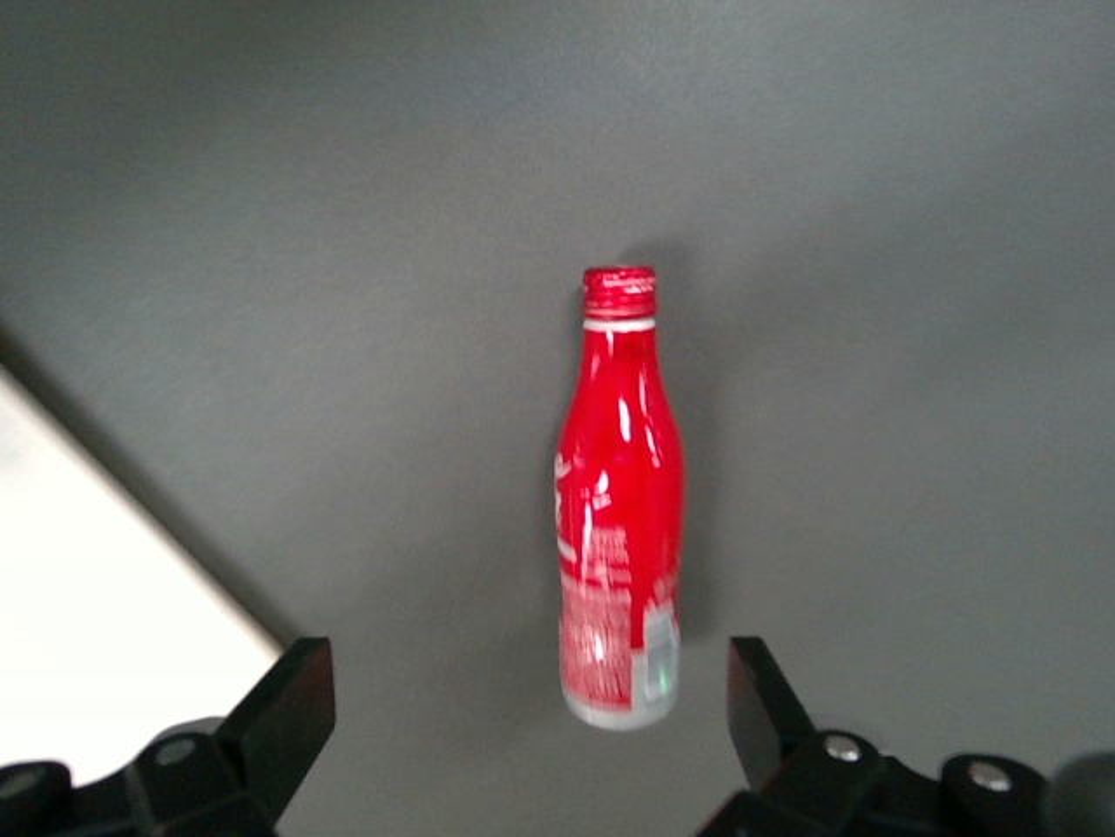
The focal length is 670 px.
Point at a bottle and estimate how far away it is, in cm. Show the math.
Location: (617, 466)
Opposite edges: (618, 267), (618, 728)
Size in pixels = 728 - 267 = 461 px
Actual size: about 18.1 cm
Distance = focal length * actual size / size in pixels = 670 * 18.1 / 461 = 26.3 cm
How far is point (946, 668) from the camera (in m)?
0.315
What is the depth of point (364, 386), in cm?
28.6
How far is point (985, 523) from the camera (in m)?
0.297
